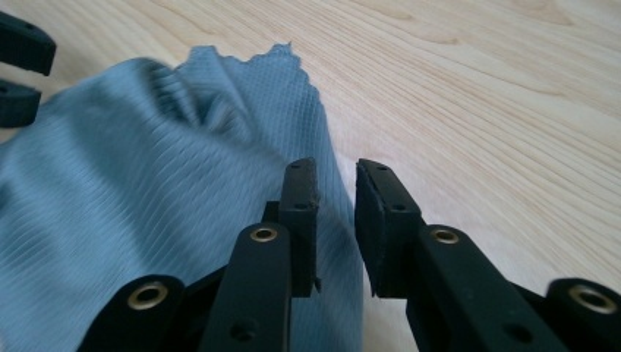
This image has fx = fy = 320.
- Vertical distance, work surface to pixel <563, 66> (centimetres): 0.0
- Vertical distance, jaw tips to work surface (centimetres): 3.2
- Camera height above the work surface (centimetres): 13.4
